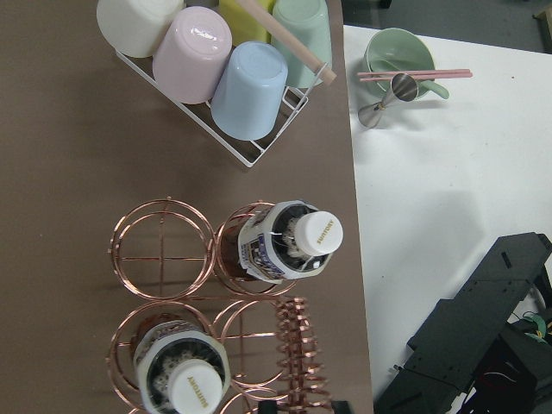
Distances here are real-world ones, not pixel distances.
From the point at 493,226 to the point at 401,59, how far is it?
35.2cm

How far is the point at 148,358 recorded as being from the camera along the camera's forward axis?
0.31 meters

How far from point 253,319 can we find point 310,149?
24.2 cm

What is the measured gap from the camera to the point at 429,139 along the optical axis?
0.74m

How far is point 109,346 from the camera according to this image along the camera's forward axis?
45.4 centimetres

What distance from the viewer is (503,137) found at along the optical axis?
2.596 feet

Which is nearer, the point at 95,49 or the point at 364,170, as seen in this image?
the point at 95,49

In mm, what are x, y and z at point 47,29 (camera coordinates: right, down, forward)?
(-288, -225, 501)

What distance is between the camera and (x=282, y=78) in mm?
392

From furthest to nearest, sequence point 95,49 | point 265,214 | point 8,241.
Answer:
point 95,49 > point 8,241 > point 265,214

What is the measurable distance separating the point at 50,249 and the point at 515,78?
35.37 inches

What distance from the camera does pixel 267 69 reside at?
38.7cm

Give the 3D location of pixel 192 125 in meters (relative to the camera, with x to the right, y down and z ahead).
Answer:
(-0.110, -0.110, 0.527)

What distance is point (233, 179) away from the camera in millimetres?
527

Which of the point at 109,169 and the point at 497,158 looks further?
the point at 497,158

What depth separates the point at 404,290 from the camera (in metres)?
0.67

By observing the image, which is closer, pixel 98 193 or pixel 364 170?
pixel 98 193

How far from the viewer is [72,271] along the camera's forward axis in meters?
0.46

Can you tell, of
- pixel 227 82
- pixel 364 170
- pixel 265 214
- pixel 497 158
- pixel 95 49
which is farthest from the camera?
pixel 497 158

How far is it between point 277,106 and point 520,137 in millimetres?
619

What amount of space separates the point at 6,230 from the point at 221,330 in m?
0.27

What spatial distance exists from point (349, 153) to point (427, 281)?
0.28 meters

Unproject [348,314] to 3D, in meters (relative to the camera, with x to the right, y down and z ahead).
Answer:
(0.096, 0.139, 0.530)
